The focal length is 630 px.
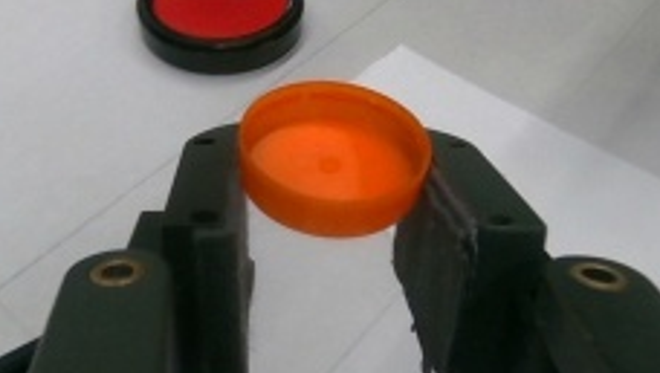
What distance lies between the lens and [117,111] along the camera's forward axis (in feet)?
0.76

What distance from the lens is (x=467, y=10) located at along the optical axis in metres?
0.29

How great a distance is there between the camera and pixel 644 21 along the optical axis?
0.29 meters

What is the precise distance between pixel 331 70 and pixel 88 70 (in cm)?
9.6

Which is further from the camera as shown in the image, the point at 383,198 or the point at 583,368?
the point at 383,198

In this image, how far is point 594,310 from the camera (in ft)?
0.23

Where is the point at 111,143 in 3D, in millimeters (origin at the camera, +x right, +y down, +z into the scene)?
(-78, -15, 220)

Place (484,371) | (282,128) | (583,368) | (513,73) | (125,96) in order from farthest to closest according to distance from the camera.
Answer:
(513,73), (125,96), (282,128), (484,371), (583,368)

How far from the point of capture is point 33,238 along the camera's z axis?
19.1 cm

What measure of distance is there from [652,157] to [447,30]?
9.6 centimetres

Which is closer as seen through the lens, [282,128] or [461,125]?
[282,128]

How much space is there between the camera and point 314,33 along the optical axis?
10.65 inches

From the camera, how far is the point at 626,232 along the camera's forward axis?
21.3cm

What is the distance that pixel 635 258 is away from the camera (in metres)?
0.21

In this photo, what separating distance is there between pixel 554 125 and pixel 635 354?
0.19m

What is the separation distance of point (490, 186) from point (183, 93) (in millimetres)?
169

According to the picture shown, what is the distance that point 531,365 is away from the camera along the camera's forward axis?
8.2 centimetres

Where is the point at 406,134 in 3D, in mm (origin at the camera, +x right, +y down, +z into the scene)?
(13, -9, 111)

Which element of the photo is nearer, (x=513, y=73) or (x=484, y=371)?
(x=484, y=371)

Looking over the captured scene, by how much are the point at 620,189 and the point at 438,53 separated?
0.09 m

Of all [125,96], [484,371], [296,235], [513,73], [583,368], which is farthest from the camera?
[513,73]

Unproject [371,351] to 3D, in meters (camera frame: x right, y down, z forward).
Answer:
(0.012, 0.047, 0.176)

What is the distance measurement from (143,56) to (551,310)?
0.21m
